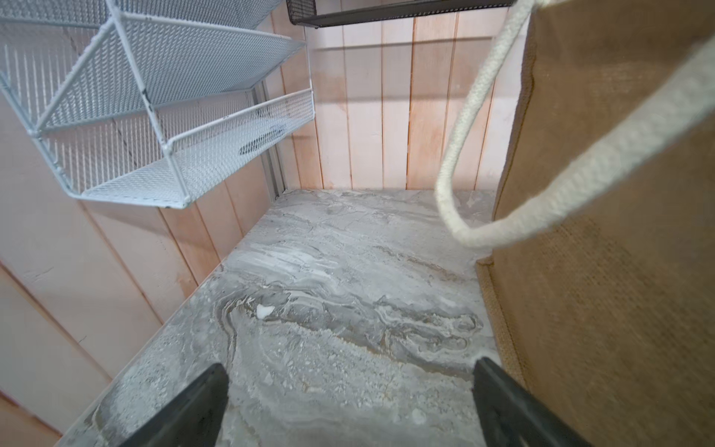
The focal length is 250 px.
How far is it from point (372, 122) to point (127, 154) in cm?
37.4

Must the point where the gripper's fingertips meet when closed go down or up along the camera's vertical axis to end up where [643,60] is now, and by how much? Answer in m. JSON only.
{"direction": "up", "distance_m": 0.112}

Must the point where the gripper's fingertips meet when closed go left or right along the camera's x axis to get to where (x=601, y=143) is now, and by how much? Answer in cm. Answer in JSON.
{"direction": "right", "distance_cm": 7.7}

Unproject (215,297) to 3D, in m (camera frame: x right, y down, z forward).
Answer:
(-0.163, 0.078, 0.301)

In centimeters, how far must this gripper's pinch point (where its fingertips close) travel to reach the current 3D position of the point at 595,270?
12.5

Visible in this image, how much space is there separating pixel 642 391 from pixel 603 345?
2.0 cm

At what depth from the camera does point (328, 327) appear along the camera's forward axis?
25.4cm

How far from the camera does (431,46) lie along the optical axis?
415 mm

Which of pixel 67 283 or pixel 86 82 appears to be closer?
pixel 86 82

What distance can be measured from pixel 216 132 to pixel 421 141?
37.5cm

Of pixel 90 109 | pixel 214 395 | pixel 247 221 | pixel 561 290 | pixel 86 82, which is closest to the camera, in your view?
pixel 214 395

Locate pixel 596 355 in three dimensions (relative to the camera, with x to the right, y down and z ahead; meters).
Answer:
(0.116, 0.056, 0.117)

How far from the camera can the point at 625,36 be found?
103 millimetres

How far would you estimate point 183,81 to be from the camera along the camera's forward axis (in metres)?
0.266

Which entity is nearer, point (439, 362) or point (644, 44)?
point (644, 44)

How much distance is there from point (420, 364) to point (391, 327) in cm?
4.2

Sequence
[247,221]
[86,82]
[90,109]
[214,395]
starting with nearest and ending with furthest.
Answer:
[214,395] < [86,82] < [90,109] < [247,221]

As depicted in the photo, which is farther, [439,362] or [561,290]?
[439,362]

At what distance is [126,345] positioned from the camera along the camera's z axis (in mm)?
290

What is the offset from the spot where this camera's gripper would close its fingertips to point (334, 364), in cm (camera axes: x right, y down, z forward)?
(-1.5, 6.3, 12.7)

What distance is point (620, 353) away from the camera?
0.105 metres

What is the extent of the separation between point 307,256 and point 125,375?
8.27 inches

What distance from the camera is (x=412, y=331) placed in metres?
0.242

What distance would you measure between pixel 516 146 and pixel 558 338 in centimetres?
14.7

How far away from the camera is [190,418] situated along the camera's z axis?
7.1cm

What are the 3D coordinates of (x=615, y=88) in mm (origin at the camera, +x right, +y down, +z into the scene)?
(118, -59, 112)

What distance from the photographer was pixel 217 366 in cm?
8.9
